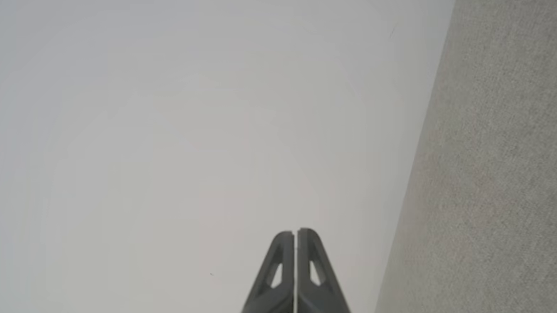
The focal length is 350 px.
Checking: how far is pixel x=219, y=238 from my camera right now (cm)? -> 60.8 cm
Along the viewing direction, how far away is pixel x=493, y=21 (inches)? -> 10.2 in
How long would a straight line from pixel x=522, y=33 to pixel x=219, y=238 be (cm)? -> 51.6 cm
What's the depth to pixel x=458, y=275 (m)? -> 0.274 m
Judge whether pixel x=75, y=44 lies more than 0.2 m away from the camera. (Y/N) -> Y
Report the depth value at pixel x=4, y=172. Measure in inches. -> 21.7 in
